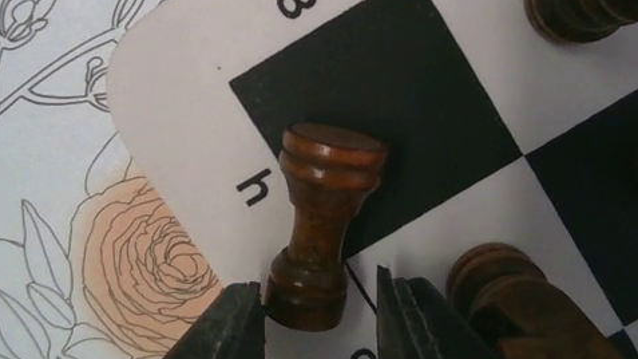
- Before approaching the board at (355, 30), how far must I move horizontally and vertically to be lined up (cm)? Leave out the unit. Count left and up as positive.
= -0.3, +4.2
- I want to know how far the board is from the camera. (Unit: cm) Leave out the unit.
= 9.8
